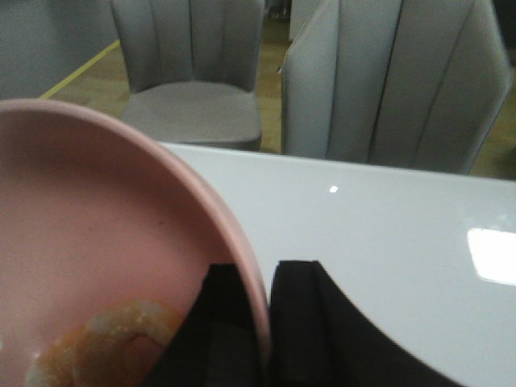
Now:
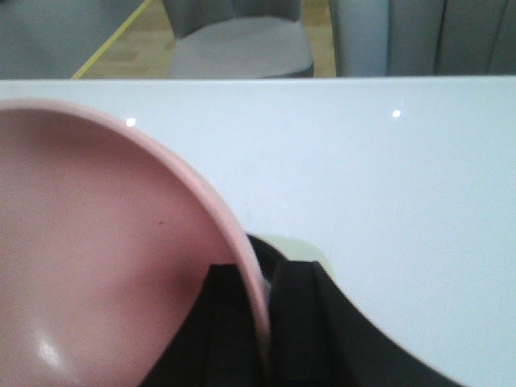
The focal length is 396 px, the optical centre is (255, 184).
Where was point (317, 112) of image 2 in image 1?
[262, 182]
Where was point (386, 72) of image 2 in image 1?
[327, 150]
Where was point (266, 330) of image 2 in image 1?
on the gripper
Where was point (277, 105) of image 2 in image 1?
[225, 171]
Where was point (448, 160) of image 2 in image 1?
[377, 239]
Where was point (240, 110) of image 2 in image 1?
hidden
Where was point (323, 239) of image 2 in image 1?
hidden
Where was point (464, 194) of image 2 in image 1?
[389, 274]
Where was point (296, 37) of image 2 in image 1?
[248, 106]
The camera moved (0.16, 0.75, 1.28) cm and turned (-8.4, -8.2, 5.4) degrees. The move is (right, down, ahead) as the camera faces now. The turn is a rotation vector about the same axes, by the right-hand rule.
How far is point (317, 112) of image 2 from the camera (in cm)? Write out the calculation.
In image 1: (262, 182)
Lens distortion: small
Without the rotation = (262, 182) rotated by (8.4, 8.2, -5.4) degrees = (317, 120)
Parallax in y = 120 - 112 = 8 px, too small to triangulate
Estimated depth ≈ 52.4 cm
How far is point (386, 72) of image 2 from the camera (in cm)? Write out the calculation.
In image 1: (327, 150)
Lens distortion: small
Without the rotation = (327, 150) rotated by (8.4, 8.2, -5.4) degrees = (384, 78)
Parallax in y = 78 - 72 = 6 px, too small to triangulate
Estimated depth ≈ 100.1 cm
